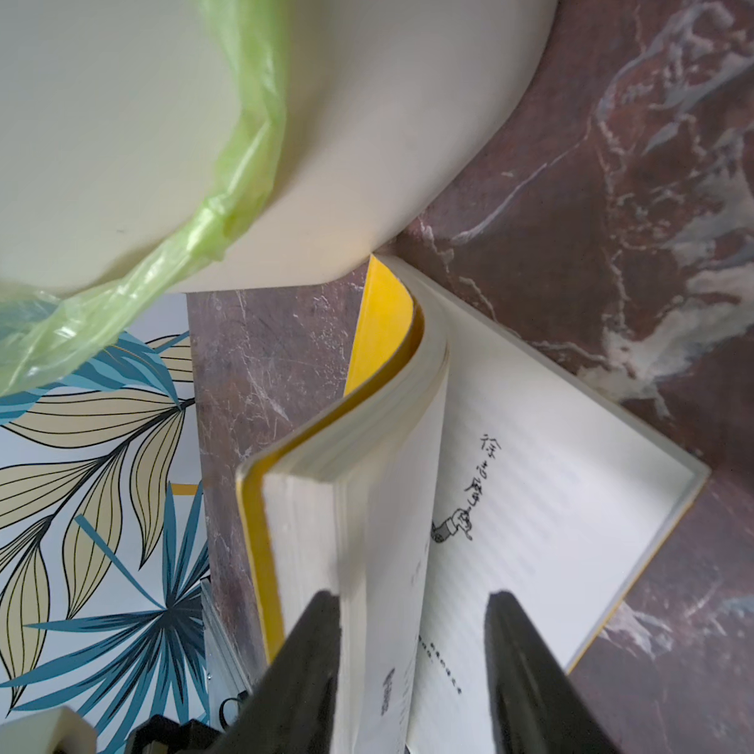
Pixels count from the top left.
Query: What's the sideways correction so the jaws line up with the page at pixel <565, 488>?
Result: right by 4.9 cm
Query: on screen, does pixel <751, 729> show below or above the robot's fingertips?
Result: below
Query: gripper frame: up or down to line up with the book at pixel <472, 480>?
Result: down
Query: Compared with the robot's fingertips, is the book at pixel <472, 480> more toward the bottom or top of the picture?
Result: top
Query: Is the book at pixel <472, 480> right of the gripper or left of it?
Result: right
